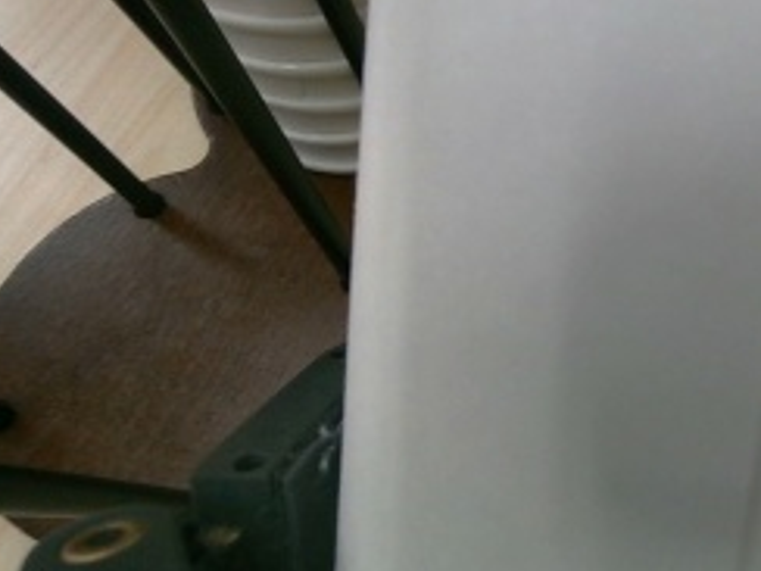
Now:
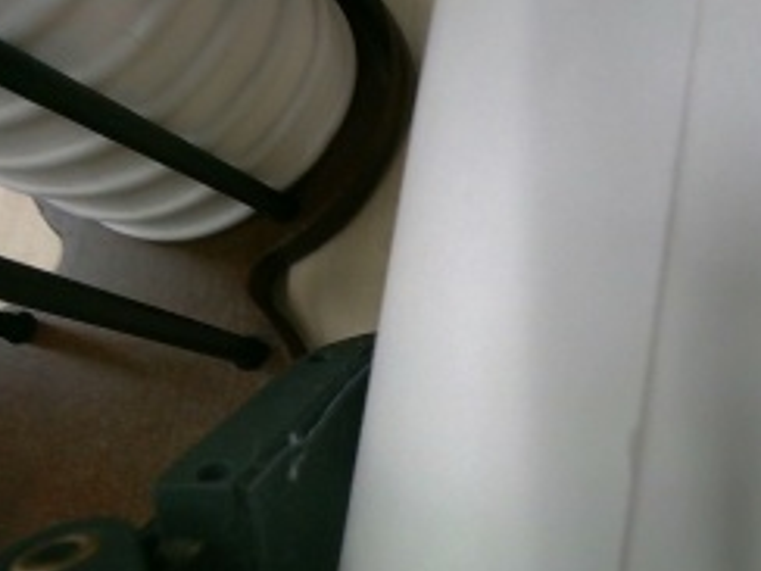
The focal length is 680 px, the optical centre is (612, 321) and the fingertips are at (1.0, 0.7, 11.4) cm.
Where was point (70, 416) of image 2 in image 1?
[175, 291]
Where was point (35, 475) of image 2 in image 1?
[127, 335]
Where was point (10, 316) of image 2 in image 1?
[146, 190]
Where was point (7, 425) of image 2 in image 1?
[113, 284]
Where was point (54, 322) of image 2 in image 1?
[182, 209]
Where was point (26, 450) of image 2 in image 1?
[124, 310]
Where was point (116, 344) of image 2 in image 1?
[236, 240]
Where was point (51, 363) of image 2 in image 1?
[170, 242]
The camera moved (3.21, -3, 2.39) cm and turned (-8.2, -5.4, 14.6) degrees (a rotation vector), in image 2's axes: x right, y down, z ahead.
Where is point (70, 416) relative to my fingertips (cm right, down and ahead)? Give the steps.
Match in image 1: (175, 291)
Lens distortion: small
Without the rotation = (175, 291) rotated by (8.2, 5.4, -14.6) degrees = (252, 296)
Disparity in x = 252 - 70 = 182 px
Pixels from centre = 252 - 612 = -360 px
Depth = (focal length × move right - pixels from centre × move ahead) / disparity = (680 × 3.21 - (-360) × 2.39) / 182 = (2182.8 - (-860.4)) / 182 = 3043.2 / 182 = 16.7 cm
Right of the camera ≈ -13.5 cm
Down from the camera ≈ 2.4 cm
Offset = (right, down, depth) - fingertips = (-13.5, 2.4, 16.7) - (1.0, 0.7, 11.4) = (-14.5, 1.7, 5.3) cm
Is that point where the fingertips would close? no
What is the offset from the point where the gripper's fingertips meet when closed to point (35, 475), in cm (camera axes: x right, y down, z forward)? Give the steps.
Match in image 1: (127, 335)
Lens distortion: small
Without the rotation = (127, 335) rotated by (8.2, 5.4, -14.6) degrees = (225, 347)
Disparity in x = 225 - 35 = 190 px
Pixels from centre = 225 - 612 = -387 px
Depth = (focal length × move right - pixels from centre × move ahead) / disparity = (680 × 3.21 - (-387) × 2.39) / 190 = (2182.8 - (-924.93)) / 190 = 3107.73 / 190 = 16.4 cm
Right of the camera ≈ -14.1 cm
Down from the camera ≈ 3.7 cm
Offset = (right, down, depth) - fingertips = (-14.1, 3.7, 16.4) - (1.0, 0.7, 11.4) = (-15.1, 3.0, 5.0) cm
Is that point where the fingertips would close? no
